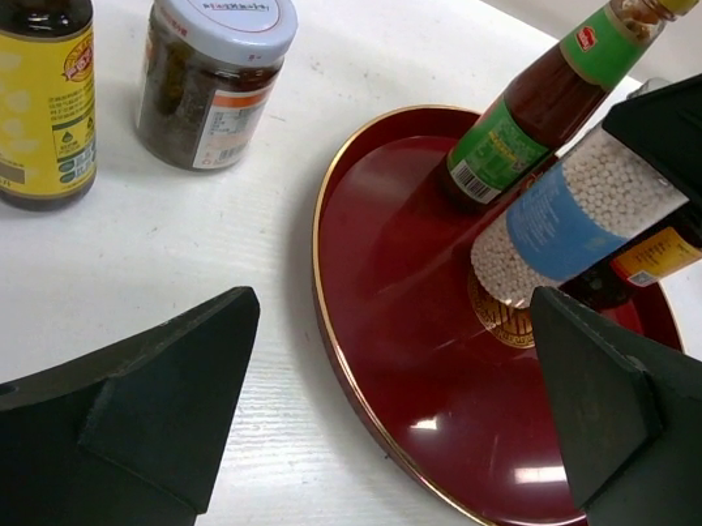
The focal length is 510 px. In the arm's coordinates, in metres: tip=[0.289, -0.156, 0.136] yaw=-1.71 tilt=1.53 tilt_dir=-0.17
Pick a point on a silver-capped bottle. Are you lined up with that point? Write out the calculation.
Silver-capped bottle: at (574, 216)
Where the gripper would land, going straight down: (262, 416)
Gap right in the image ≈ 0.124 m
Gap up in the image ≈ 0.098 m
Image right, in the arm's axes = (cos(yaw), sin(yaw)) = (cos(-1.71), sin(-1.71)) = (-0.139, -0.990)
Image up, in the arm's axes = (-sin(yaw), cos(yaw)) = (0.990, -0.139)
Move = gap right * image right + gap up * image up = 0.124 * (-0.139, -0.990) + 0.098 * (0.990, -0.139) = (0.080, -0.136) m
Target = tip + move = (0.289, -0.156) + (0.080, -0.136) = (0.369, -0.292) m
Distance to move = sqrt(0.080^2 + (-0.136)^2) = 0.158 m
Lined up (within 0.02 m)? 0.158 >= 0.02, so no
